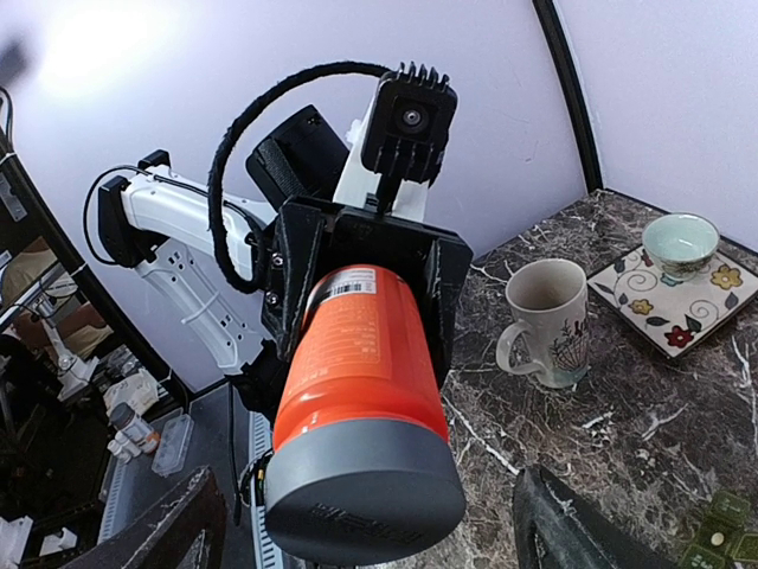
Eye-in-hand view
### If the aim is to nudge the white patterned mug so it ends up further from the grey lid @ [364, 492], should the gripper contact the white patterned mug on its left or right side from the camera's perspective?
Left

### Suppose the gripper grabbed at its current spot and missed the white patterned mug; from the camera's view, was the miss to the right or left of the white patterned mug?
Left

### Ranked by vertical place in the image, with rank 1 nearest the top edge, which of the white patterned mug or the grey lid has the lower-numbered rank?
The white patterned mug

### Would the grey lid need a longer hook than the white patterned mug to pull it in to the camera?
No

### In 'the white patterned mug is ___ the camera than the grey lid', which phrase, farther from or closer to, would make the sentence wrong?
Closer to

